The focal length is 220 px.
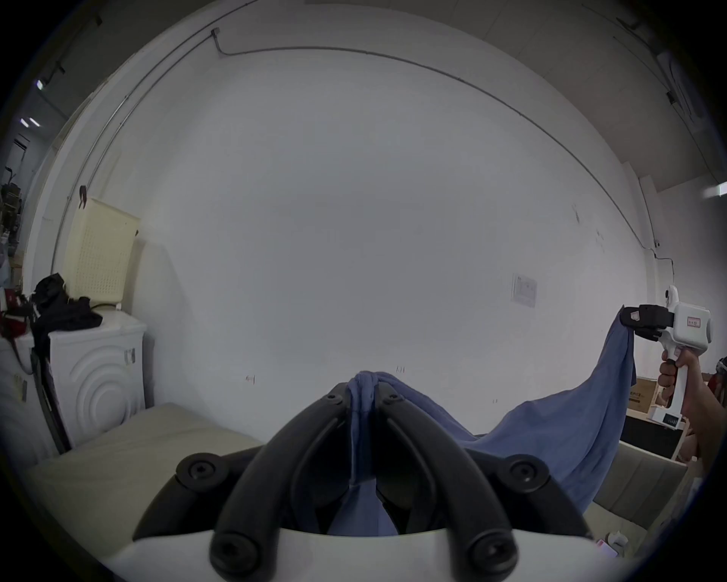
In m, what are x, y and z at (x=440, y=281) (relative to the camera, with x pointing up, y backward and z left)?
(0.049, -0.946, -0.350)

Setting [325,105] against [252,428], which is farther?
[325,105]

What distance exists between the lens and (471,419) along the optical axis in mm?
924

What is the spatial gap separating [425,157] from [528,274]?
0.887 metres

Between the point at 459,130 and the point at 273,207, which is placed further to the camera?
the point at 459,130

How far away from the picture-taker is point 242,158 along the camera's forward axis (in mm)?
873

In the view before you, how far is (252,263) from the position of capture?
0.858 meters

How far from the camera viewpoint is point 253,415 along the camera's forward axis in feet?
2.652

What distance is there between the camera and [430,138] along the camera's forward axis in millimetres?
997

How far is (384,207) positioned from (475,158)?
2.390ft

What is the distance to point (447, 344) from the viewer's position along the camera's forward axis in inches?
36.70

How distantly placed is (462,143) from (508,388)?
1474 millimetres

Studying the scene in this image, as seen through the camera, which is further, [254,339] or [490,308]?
[490,308]

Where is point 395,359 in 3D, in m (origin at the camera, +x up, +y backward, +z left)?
(-0.293, -0.900, -0.136)

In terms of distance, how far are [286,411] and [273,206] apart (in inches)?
36.57

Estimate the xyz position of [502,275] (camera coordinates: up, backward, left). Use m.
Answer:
(0.089, -0.995, -0.738)

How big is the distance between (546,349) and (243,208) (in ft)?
6.229

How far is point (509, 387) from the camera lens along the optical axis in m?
0.963

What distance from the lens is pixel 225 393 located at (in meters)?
0.804

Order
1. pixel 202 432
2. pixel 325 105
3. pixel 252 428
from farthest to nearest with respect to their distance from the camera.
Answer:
1. pixel 325 105
2. pixel 252 428
3. pixel 202 432

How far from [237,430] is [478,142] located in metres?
2.145

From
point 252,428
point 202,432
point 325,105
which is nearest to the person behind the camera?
point 202,432

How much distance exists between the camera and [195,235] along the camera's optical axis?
2.737ft
